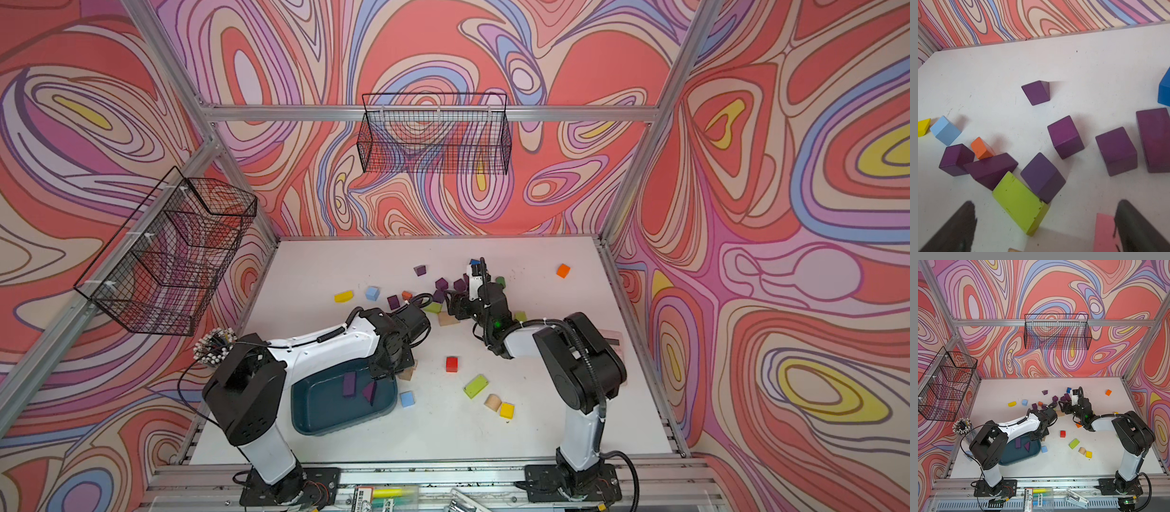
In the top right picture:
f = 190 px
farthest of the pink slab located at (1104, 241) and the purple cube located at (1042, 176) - The purple cube
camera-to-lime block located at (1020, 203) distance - 194 millimeters
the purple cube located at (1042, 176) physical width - 41 millimeters
